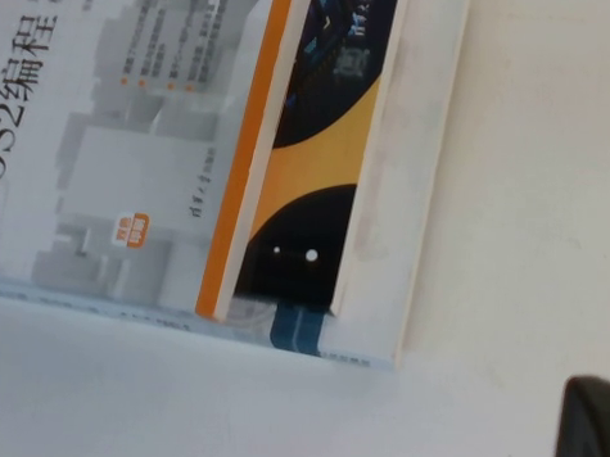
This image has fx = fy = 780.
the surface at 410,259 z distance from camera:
0.320 m
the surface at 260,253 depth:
0.315 m
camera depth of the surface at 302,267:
0.310 m
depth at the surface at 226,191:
0.306 m
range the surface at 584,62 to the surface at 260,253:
0.176 m
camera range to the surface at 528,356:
0.322 m
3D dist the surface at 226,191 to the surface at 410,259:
0.080 m
